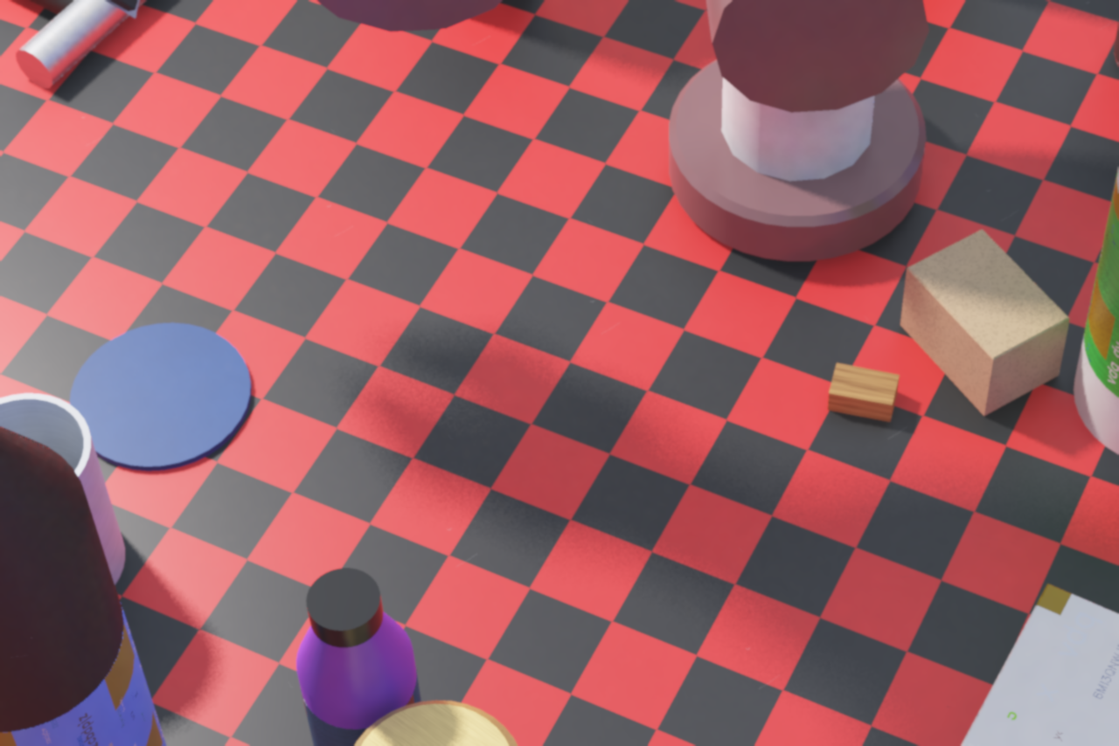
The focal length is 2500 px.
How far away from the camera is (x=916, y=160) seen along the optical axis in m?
1.303

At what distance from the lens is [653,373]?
1.265 meters

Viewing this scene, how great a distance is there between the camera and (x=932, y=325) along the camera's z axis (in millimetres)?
1245

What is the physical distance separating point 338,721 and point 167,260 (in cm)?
37.1

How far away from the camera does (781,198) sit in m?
1.287

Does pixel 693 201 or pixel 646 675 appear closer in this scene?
pixel 646 675

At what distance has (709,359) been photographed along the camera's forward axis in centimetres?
126.9

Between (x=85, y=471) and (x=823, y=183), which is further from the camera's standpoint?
(x=823, y=183)

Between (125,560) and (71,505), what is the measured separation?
0.917ft

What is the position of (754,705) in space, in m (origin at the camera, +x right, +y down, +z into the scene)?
(0.089, 0.152, 1.144)

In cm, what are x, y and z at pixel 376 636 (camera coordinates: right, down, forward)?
(-7.4, 10.7, 101.5)

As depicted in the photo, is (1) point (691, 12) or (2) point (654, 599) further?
(1) point (691, 12)

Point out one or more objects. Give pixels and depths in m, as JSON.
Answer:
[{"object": "block", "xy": [863, 392], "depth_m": 1.235}, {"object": "coaster", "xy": [162, 396], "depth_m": 1.262}]

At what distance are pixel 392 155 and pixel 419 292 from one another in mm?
99

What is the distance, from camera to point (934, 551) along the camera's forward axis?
119.2 cm

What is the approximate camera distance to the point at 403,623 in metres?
1.178

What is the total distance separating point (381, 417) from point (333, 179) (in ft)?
0.543

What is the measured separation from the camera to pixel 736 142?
1.298m
